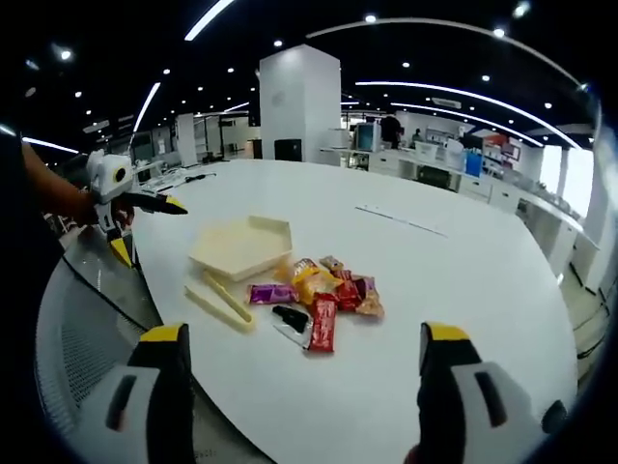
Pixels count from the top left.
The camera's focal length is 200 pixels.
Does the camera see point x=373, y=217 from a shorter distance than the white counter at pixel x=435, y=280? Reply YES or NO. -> NO.
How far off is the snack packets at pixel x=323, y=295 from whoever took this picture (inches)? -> Roughly 10.6 in.
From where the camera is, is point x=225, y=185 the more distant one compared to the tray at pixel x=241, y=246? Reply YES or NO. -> YES.
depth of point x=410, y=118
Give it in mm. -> 5612 mm or so.
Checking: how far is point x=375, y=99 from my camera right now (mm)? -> It's about 5318 mm away.
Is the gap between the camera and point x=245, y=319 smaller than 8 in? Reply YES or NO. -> NO.
